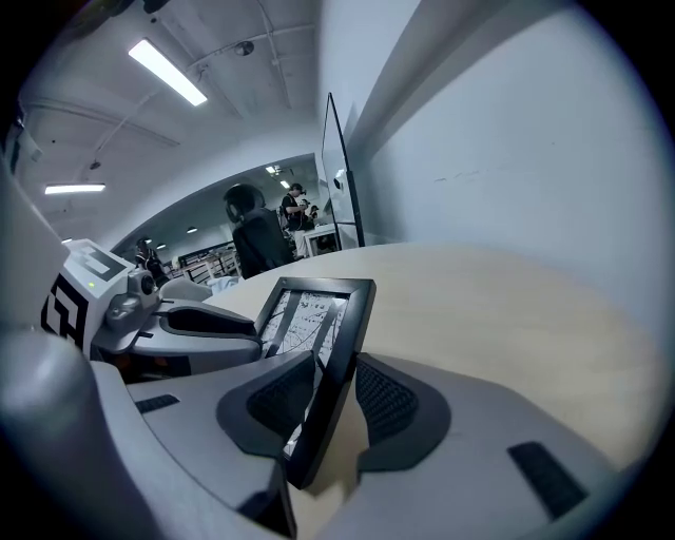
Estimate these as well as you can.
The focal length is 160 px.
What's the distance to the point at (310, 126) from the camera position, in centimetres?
Roughly 247.0 cm from the viewpoint.
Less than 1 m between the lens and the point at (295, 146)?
No.
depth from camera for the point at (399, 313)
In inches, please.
Estimated at 9.6 in.
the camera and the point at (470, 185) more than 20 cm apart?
Yes.
